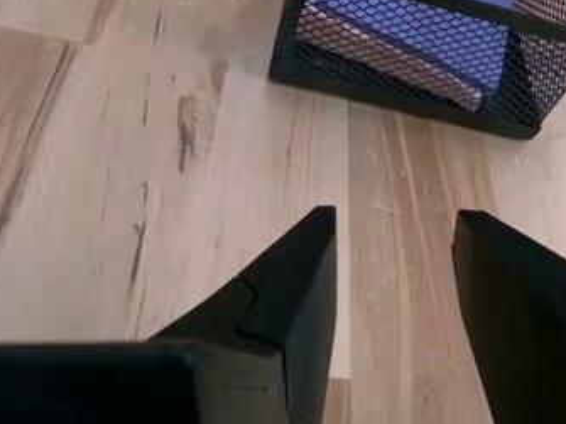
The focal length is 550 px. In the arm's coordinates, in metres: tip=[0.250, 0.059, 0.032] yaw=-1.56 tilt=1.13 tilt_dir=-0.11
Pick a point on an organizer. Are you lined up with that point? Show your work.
Organizer: pixel (413, 48)
Going straight down, the gripper lands at: (343, 330)
Gap right in the image ≈ 0.019 m
Gap up in the image ≈ 0.098 m
Image right, in the arm's axes = (cos(yaw), sin(yaw)) = (cos(-1.56), sin(-1.56)) = (0.011, -1.000)
Image up, in the arm's axes = (-sin(yaw), cos(yaw)) = (1.000, 0.011)
Move = gap right * image right + gap up * image up = 0.019 * (0.011, -1.000) + 0.098 * (1.000, 0.011) = (0.098, -0.018) m
Target = tip + move = (0.250, 0.059) + (0.098, -0.018) = (0.348, 0.041) m
Length of the move = sqrt(0.098^2 + (-0.018)^2) = 0.100 m
Lined up (within 0.02 m)? 0.100 >= 0.02, so no
